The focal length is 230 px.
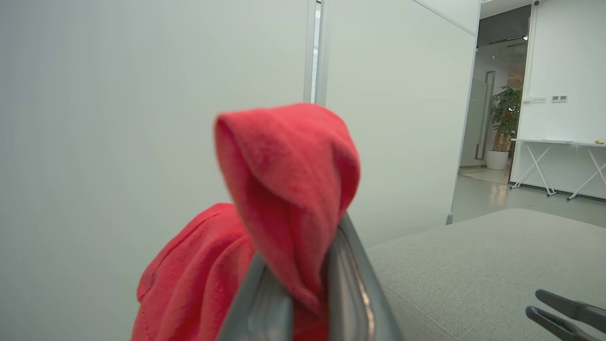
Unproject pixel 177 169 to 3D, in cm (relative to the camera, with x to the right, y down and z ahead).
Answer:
(-32.7, 1.8, 59.8)

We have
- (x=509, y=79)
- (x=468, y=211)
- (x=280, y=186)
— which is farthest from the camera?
(x=509, y=79)

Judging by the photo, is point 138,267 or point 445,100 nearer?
point 138,267

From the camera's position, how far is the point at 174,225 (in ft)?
2.011

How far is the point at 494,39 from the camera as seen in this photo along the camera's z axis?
11.462 ft

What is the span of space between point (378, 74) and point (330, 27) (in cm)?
26.0

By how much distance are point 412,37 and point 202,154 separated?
0.932m

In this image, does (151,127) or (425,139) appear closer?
(151,127)

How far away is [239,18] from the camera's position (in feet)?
2.021

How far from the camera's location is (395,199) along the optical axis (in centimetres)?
105.4

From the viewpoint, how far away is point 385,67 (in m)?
0.897

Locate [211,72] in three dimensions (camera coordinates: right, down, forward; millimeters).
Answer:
(-240, -239, 603)

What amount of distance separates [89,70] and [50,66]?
67mm

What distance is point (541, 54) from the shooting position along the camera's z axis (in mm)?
2798

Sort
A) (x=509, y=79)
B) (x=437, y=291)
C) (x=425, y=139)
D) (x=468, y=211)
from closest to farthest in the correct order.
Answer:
(x=437, y=291), (x=425, y=139), (x=468, y=211), (x=509, y=79)

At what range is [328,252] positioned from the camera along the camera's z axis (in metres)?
0.071

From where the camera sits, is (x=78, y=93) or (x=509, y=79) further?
(x=509, y=79)

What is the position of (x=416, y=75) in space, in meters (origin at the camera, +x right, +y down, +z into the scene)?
(0.491, -0.380, 0.988)

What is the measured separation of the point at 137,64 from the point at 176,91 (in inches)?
3.86

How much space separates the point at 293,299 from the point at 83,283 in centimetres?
74.5

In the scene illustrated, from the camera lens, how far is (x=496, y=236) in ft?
2.266

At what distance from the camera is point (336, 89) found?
2.652ft

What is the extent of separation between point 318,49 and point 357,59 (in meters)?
0.166
